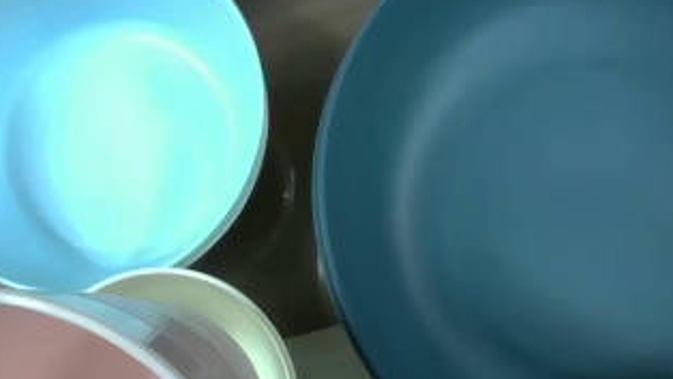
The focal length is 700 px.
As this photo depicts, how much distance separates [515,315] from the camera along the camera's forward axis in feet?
0.789

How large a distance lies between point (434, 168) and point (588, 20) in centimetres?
7.5

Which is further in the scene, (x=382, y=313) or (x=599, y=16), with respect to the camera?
(x=599, y=16)

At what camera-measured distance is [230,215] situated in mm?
215

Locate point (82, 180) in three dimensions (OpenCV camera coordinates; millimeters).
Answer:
(-99, -3, 265)

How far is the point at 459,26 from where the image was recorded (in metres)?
0.246

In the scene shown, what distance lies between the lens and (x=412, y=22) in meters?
0.231

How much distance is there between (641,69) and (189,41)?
0.162 metres

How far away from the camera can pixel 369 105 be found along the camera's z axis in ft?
0.743

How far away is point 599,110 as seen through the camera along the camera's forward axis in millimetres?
257

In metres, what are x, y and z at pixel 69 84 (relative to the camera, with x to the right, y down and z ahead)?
(-0.103, -0.040, 0.264)

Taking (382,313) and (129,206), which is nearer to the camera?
(382,313)

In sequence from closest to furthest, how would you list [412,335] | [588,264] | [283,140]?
[412,335] < [588,264] < [283,140]

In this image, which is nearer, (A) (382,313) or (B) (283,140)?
(A) (382,313)

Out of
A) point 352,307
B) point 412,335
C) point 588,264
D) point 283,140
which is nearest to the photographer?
point 352,307

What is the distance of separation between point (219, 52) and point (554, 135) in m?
0.121

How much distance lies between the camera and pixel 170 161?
26.4 centimetres

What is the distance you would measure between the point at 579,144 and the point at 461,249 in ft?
0.185

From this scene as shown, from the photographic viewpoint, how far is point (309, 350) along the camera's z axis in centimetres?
26.5

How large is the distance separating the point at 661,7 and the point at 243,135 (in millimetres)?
150

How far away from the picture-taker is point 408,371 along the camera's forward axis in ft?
0.686

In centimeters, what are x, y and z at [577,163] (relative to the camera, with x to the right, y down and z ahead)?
(8.4, -0.8, 25.3)

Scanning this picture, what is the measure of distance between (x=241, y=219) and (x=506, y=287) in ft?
0.345
